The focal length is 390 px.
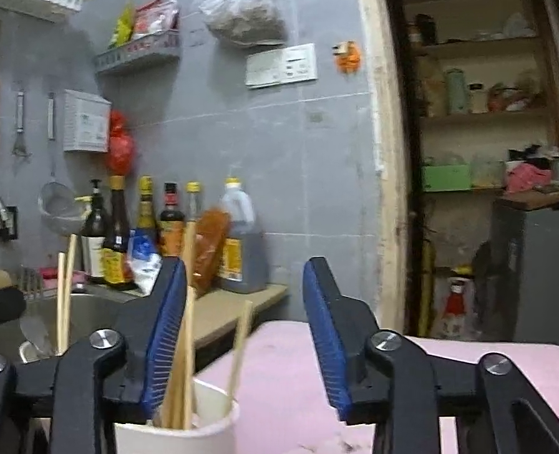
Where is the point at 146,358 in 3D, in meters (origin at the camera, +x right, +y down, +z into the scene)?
(-0.030, 0.032, 0.082)

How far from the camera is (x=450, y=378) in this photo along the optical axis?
81mm

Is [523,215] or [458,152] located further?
[458,152]

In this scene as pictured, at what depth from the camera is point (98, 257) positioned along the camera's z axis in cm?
84.7

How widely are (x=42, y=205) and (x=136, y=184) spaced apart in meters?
0.29

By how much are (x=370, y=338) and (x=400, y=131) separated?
761 millimetres

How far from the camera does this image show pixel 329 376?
9.2 cm

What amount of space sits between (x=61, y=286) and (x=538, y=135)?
7.020 ft

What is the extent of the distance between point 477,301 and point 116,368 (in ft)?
5.94

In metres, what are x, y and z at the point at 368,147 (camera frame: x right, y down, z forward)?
(0.188, -0.161, 0.776)

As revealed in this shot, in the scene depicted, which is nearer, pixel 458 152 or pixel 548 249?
pixel 548 249

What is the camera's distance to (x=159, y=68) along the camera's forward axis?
38.43 inches

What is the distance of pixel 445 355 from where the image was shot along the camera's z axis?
0.46 meters

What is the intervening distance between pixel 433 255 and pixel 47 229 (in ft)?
5.33

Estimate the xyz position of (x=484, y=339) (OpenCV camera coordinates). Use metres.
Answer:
(0.886, 0.512, 1.445)

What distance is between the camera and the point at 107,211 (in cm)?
90.3

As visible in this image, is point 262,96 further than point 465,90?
No

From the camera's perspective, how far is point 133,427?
0.17 metres

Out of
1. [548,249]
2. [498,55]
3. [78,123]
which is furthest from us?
[498,55]

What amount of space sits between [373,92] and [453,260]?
4.486ft

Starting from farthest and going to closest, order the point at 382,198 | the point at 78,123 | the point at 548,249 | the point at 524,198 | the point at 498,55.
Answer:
the point at 498,55 > the point at 524,198 > the point at 548,249 > the point at 78,123 > the point at 382,198

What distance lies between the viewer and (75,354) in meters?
0.08

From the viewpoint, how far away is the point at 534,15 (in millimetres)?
1453
